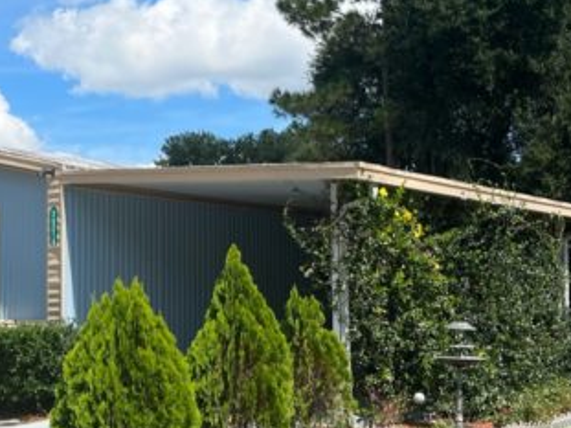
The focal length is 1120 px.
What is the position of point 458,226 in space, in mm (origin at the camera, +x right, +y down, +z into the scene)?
(1873, 139, 12340)

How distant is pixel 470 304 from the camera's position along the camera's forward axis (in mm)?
11155

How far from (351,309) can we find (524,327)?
5.88 ft

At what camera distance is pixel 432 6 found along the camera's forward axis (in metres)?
24.1

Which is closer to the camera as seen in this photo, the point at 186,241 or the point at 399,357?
the point at 399,357

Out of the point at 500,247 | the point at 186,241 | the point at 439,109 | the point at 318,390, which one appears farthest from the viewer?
the point at 439,109

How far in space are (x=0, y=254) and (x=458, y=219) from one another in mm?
5560

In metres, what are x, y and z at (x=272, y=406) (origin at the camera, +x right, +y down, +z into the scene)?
(-0.10, 1.47, 8.55)

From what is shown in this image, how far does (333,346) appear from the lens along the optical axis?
367 inches

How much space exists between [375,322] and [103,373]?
3.84m

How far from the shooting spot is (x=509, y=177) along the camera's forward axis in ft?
79.7

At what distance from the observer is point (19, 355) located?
11313mm

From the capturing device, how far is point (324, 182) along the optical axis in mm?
11924

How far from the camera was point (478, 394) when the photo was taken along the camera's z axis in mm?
10631

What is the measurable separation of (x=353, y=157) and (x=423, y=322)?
16.4 m

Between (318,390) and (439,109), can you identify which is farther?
(439,109)

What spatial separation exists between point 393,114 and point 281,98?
9.37ft

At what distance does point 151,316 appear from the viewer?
7.72 meters

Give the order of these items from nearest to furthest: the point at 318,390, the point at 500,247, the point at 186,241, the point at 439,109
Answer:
1. the point at 318,390
2. the point at 500,247
3. the point at 186,241
4. the point at 439,109

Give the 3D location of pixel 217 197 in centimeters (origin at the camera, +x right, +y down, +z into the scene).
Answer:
(-90, -22, 1468)

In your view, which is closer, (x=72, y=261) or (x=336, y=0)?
(x=72, y=261)

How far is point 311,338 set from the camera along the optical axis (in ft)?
30.6

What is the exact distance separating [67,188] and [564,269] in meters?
5.94
